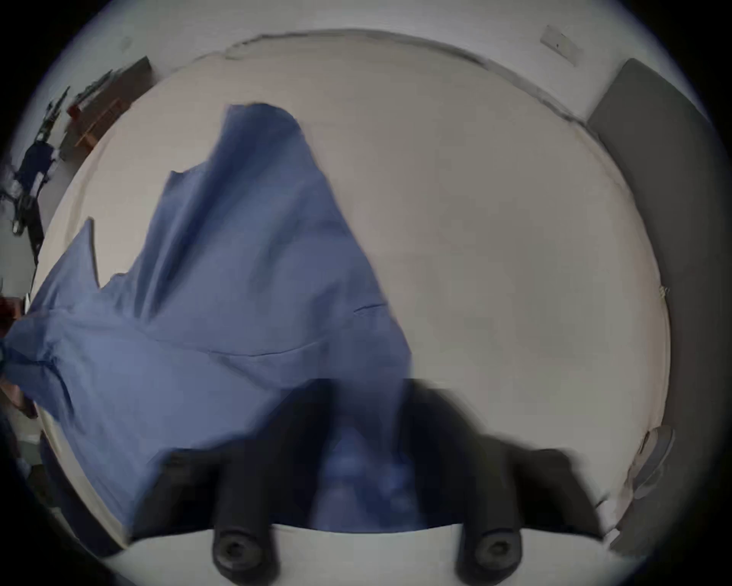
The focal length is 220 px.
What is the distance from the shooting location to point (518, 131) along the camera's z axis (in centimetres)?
18.1

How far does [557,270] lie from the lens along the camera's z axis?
13.4cm

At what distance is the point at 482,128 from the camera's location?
17.2 cm

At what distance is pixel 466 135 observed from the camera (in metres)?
0.17

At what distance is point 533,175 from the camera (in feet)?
0.52

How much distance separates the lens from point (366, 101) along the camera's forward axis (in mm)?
176

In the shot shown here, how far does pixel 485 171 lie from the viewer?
6.13 inches

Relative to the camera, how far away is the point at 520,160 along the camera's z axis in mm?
163
